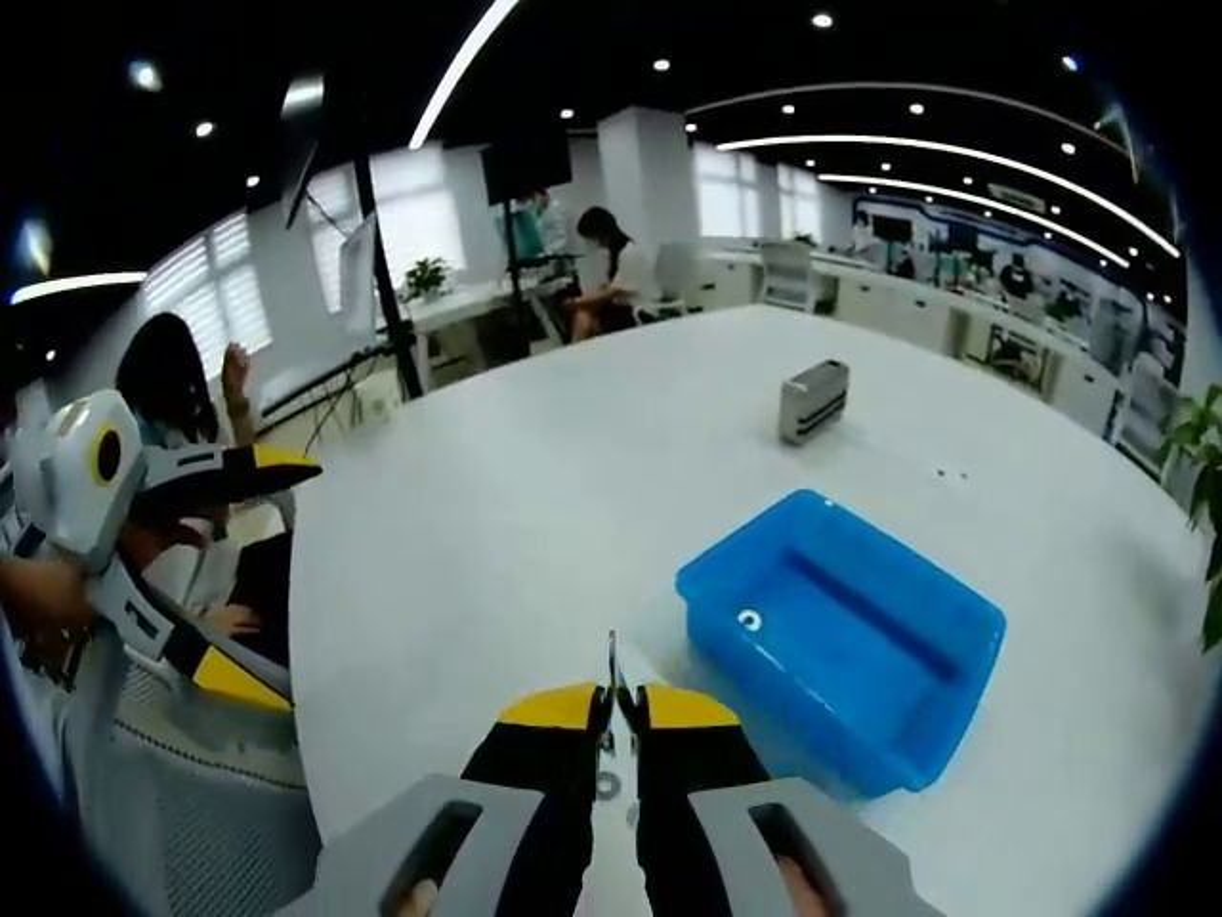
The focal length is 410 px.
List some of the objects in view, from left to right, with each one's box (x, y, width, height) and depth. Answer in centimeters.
1. white desk: [401, 277, 168, 117], 191.0 cm
2. green potted plant: [405, 258, 44, 42], 247.7 cm
3. computer monitor: [481, 130, 92, 76], 133.0 cm
4. office chair: [634, 243, 69, 82], 215.5 cm
5. blue plastic bin: [676, 491, 330, 306], 18.9 cm
6. office chair: [760, 243, 57, 70], 237.2 cm
7. gray metal box: [779, 361, 71, 84], 36.3 cm
8. computer monitor: [871, 214, 42, 31], 337.0 cm

